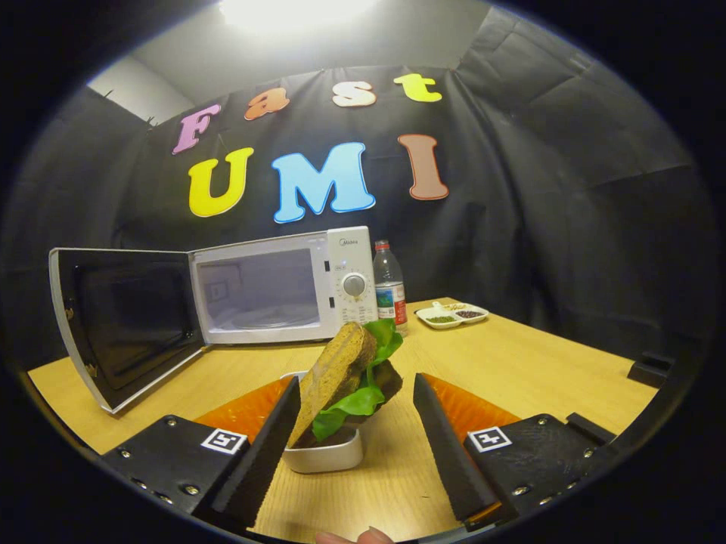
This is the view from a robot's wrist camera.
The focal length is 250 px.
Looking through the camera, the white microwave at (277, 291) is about 50 cm away.
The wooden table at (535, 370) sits 24 cm from the camera.
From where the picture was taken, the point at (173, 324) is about 37 cm away.
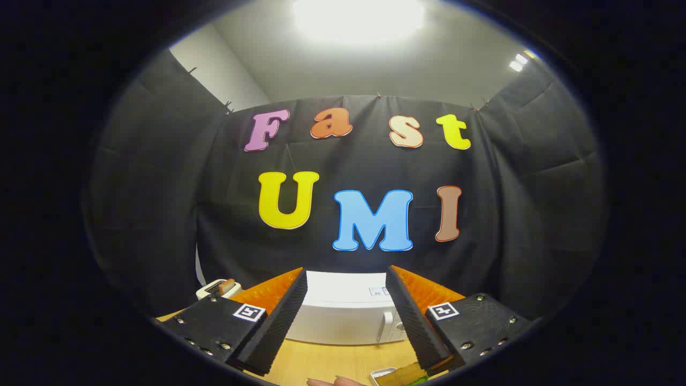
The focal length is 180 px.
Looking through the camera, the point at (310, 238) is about 74 cm away.
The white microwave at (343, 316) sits 35 cm from the camera.
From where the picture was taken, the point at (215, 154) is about 85 cm away.
